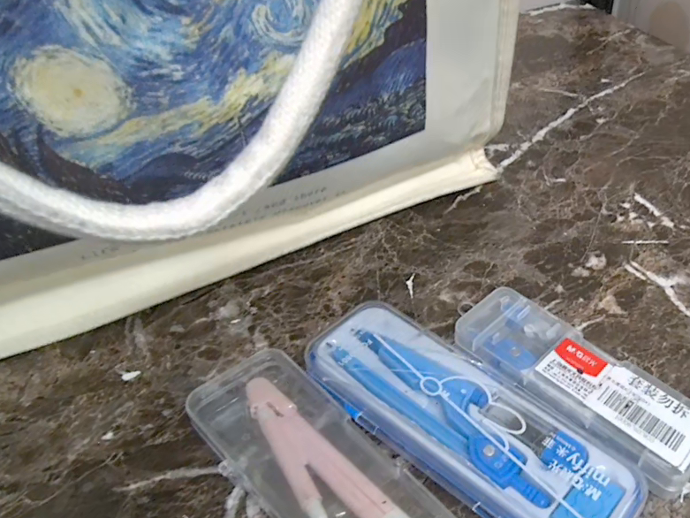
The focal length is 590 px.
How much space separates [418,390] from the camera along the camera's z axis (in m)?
0.26

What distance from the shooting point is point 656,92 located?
1.571ft

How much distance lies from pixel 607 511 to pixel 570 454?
0.03 m

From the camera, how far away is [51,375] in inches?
12.05

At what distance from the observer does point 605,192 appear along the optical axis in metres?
0.38

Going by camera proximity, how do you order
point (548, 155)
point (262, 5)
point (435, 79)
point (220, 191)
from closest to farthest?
point (220, 191), point (262, 5), point (435, 79), point (548, 155)

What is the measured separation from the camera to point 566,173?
397 mm

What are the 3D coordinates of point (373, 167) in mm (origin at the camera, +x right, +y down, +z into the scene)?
(18, -44, 329)

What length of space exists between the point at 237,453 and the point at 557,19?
20.95 inches

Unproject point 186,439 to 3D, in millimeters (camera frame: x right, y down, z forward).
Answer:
(-62, 72, 268)

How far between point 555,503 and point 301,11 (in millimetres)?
208

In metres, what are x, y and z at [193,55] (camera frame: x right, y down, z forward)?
(-0.049, -0.066, 0.250)

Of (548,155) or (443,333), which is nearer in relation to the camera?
(443,333)

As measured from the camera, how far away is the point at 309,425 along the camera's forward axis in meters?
0.25

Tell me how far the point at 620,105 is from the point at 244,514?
1.330 ft

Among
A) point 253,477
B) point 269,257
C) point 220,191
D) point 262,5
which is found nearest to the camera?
point 220,191

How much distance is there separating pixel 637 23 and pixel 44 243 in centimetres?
65.3

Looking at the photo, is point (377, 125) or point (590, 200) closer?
point (377, 125)

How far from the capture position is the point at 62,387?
299mm

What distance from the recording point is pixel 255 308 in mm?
325

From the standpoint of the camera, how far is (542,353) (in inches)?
10.20

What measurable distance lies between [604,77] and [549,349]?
33.8 cm

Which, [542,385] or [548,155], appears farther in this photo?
[548,155]
